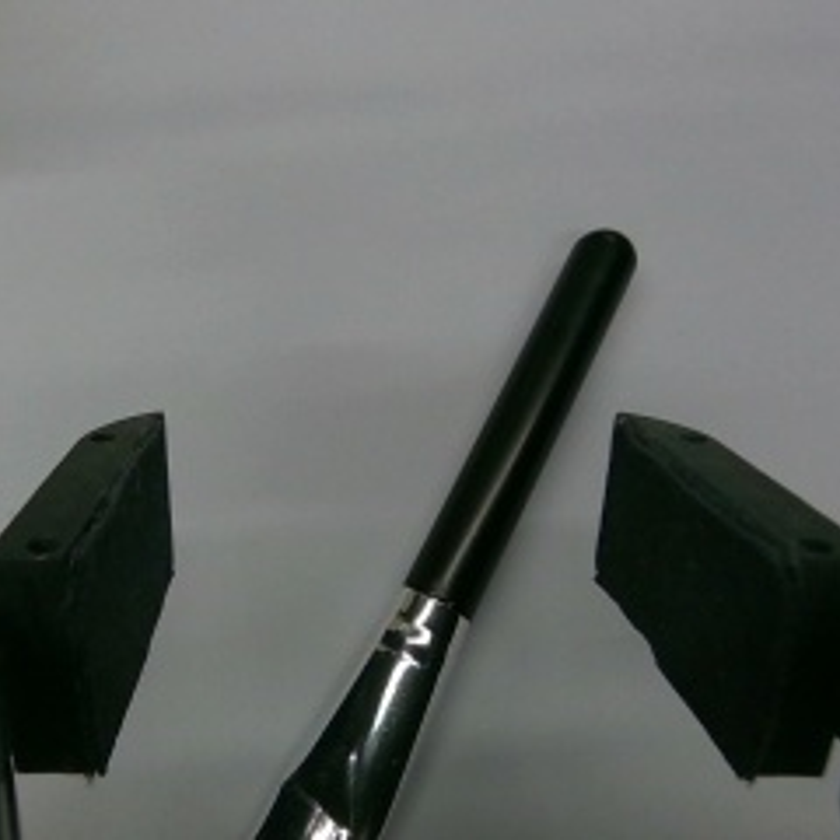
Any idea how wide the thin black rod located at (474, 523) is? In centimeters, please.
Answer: 1.1 cm
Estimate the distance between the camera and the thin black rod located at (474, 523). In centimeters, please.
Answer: 12.0 cm
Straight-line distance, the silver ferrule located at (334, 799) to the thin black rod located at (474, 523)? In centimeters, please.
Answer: 4.6 cm
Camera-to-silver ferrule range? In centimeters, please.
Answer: 11.0 cm
